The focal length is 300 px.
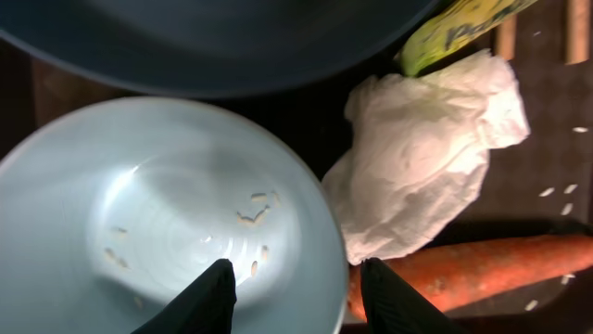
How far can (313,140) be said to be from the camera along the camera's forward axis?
143mm

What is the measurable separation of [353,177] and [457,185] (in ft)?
0.150

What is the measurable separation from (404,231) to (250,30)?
111 mm

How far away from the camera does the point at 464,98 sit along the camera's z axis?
5.17 inches

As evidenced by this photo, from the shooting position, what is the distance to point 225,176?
0.132 meters

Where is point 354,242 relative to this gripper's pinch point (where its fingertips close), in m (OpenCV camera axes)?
(0.026, 0.000, 0.040)

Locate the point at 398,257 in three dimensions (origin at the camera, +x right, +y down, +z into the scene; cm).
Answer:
(4.7, 4.2, 13.9)

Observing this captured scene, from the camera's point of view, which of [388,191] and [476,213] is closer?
[388,191]

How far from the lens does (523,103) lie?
0.151 metres

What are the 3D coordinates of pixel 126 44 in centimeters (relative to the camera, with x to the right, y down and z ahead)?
(-6.7, -4.8, 11.6)

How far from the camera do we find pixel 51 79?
129 millimetres

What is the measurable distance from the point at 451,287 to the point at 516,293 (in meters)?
0.055

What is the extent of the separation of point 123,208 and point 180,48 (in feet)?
0.243

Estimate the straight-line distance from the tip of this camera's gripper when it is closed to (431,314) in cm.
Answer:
4.5

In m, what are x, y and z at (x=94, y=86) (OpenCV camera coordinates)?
(-0.090, -0.036, 0.132)

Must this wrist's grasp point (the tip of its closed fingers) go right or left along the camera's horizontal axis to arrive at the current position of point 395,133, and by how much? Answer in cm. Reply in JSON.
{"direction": "right", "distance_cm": 4.1}

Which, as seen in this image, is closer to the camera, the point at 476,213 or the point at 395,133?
the point at 395,133

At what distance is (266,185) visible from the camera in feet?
0.431

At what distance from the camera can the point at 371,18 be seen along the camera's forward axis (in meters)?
0.115

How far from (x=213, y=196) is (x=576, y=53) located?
0.191 m

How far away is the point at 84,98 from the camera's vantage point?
132mm

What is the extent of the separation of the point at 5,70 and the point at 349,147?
15.4 cm

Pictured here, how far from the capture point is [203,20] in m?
0.131

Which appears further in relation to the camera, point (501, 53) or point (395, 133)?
point (501, 53)

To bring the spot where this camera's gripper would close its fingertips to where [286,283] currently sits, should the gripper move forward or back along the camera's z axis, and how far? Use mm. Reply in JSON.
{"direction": "forward", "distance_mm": 41}
